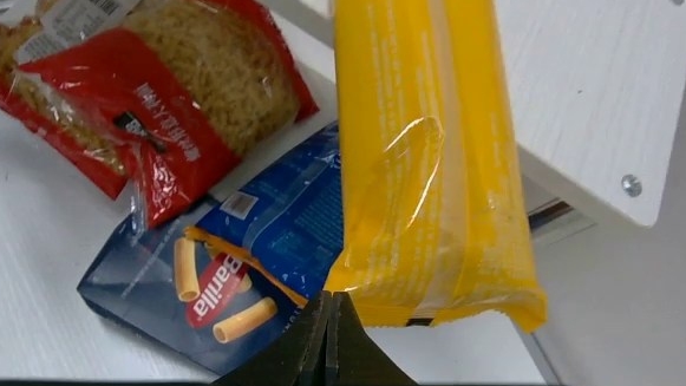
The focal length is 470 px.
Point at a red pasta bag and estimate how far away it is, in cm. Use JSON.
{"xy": [194, 80], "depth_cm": 39.9}
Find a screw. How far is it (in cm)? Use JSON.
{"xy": [632, 184], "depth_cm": 23.2}
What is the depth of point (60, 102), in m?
0.401
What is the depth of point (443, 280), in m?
0.155
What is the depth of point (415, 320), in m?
0.168
